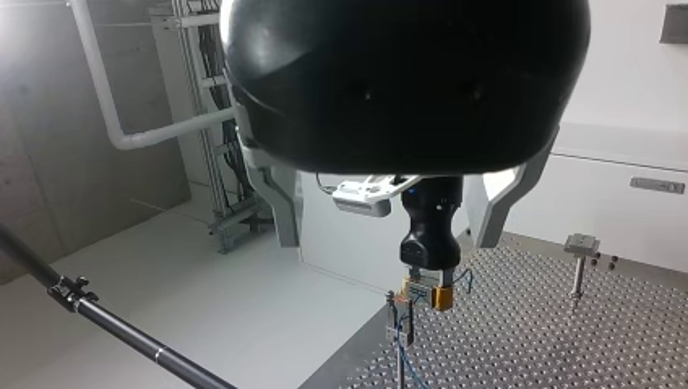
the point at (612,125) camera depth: 149 centimetres
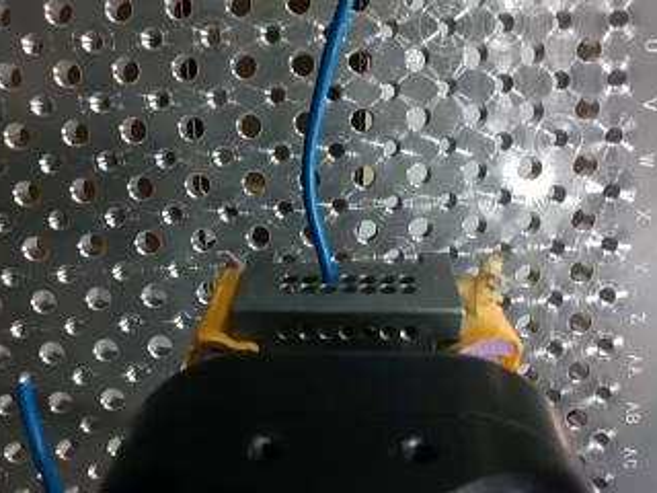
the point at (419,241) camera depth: 23 centimetres
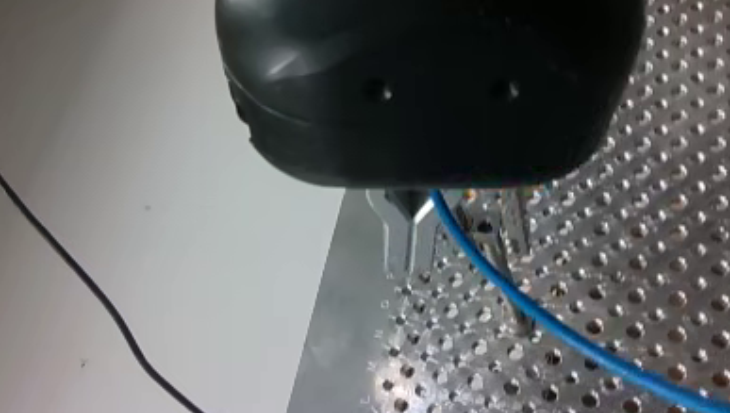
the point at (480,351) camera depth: 33 centimetres
